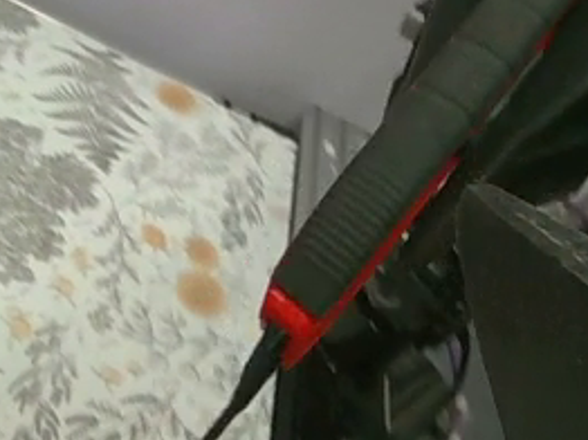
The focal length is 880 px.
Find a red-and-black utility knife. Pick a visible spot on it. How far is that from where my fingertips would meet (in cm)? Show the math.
Where the fingertips would meet: at (205, 200), depth ≈ 14.9 cm
Red-and-black utility knife: at (362, 218), depth ≈ 18.3 cm
Ahead = object depth − fingertip depth = 18.3 − 14.9 = 3.4 cm
Right of the fingertips ≈ 3.2 cm
Down from the fingertips ≈ 0.8 cm
Distance = √(ahead² + right² + down²) = √(3.4² + 3.2² + 0.8²) = 4.7 cm
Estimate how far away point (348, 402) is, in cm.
60.8
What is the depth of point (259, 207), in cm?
73.7
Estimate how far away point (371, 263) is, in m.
0.18
